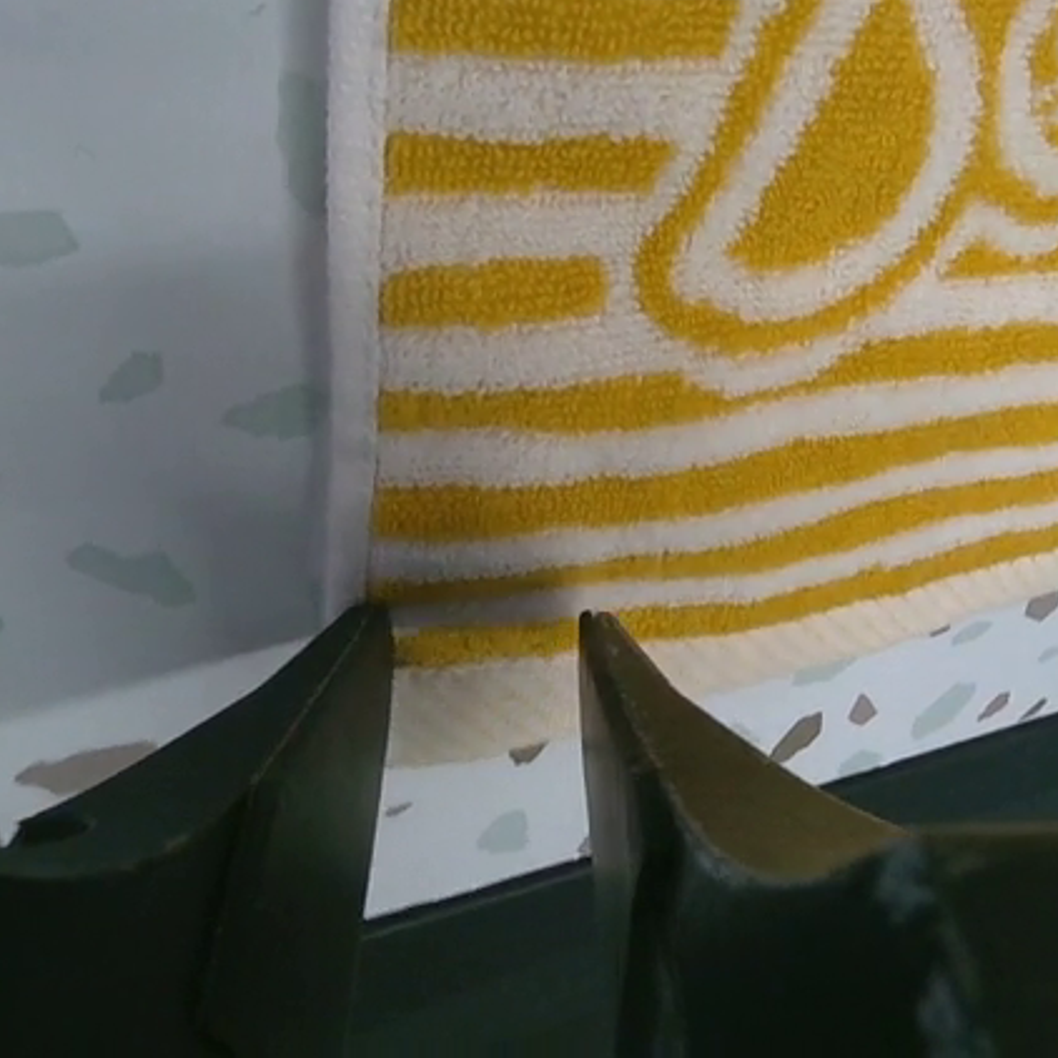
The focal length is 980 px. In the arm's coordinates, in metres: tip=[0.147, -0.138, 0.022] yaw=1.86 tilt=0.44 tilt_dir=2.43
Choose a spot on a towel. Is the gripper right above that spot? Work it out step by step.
Towel: pixel (828, 224)
Going straight down, the gripper lands at: (467, 597)
Gap right in the picture ≈ 0.056 m
Gap up in the picture ≈ 0.053 m
Picture right, in the arm's axes = (cos(yaw), sin(yaw)) = (cos(1.86), sin(1.86)) = (-0.285, 0.958)
Picture up, in the arm's axes = (-sin(yaw), cos(yaw)) = (-0.958, -0.285)
Move = gap right * picture right + gap up * picture up = 0.056 * (-0.285, 0.958) + 0.053 * (-0.958, -0.285) = (-0.067, 0.039) m
New position = tip + move = (0.147, -0.138) + (-0.067, 0.039) = (0.080, -0.099) m
Length of the move = sqrt((-0.067)^2 + 0.039^2) = 0.078 m
Lined up (within 0.02 m)? 0.078 >= 0.02, so no
